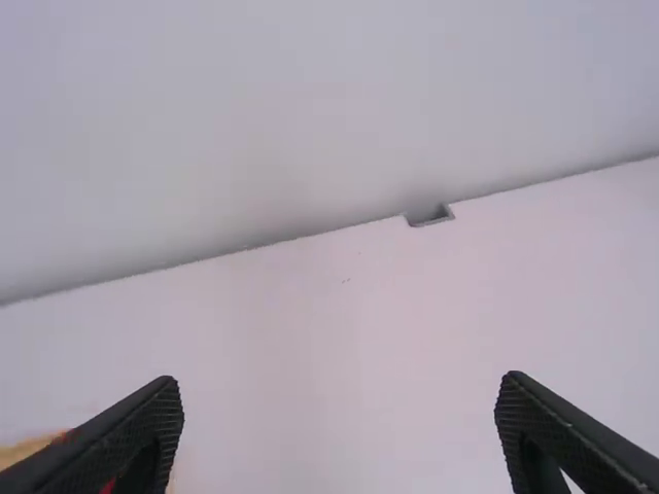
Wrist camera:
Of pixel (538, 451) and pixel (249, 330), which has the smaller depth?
Pixel (538, 451).
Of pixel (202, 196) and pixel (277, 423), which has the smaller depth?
Pixel (277, 423).
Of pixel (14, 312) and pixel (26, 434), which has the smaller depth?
Pixel (26, 434).
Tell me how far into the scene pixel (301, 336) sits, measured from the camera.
Around 44 centimetres.
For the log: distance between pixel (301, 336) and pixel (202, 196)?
Around 21 centimetres.
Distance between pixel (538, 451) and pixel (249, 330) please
Around 39 centimetres.
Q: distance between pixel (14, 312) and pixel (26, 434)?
Around 17 centimetres.
